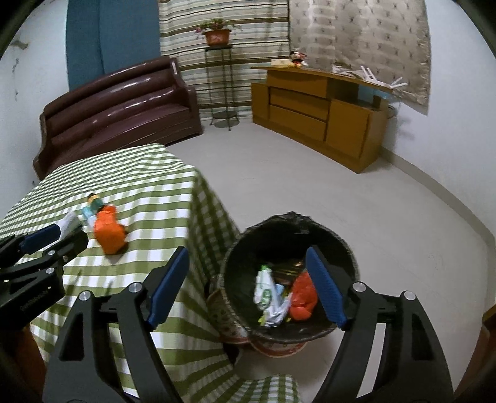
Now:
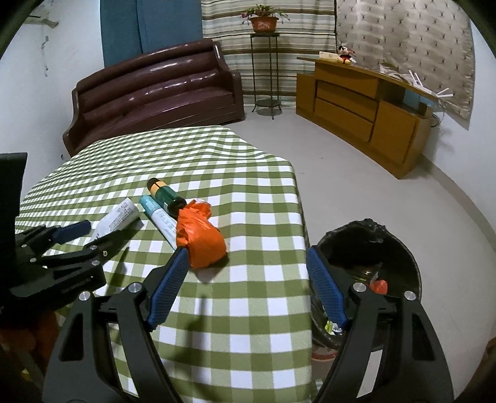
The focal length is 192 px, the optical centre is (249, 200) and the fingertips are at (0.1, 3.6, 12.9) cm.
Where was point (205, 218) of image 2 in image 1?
[111, 217]
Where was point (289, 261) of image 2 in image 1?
[168, 246]
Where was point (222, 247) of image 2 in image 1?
[120, 237]
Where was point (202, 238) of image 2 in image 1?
[105, 229]
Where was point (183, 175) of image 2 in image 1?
[113, 189]
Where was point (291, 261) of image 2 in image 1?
[170, 246]
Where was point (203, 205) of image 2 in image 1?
[111, 208]
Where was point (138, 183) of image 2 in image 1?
[84, 199]
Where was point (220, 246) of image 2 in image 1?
[118, 236]
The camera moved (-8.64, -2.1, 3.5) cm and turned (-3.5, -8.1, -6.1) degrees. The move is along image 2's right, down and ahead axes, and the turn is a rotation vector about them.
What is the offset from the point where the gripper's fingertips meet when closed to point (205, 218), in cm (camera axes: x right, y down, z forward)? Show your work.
Same point in image 1: (111, 217)
Lens distortion: too large to triangulate
Depth by eye ≈ 14.5 cm
Right of the camera = (x - centre x) · depth / focal length = (205 - 249) · 14.5 / 192 = -3.3 cm
Down from the camera = (y - centre y) · depth / focal length = (218 - 200) · 14.5 / 192 = 1.4 cm
From the fingertips = (right, down, depth) - fingertips = (-3.3, 1.4, 14.5) - (0.1, 3.6, 12.9) = (-3.4, -2.2, 1.6) cm
Would the fingertips close on that exact spot? no
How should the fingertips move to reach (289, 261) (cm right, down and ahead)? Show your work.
Same point in image 1: (168, 246)
Lens distortion: too large to triangulate
Depth by eye ≈ 13.9 cm
Right of the camera ≈ 3.0 cm
Down from the camera ≈ 4.7 cm
From the fingertips = (right, down, depth) - fingertips = (3.0, 4.7, 13.9) - (0.1, 3.6, 12.9) = (2.9, 1.1, 1.0) cm
Would the fingertips close on that exact spot? maybe
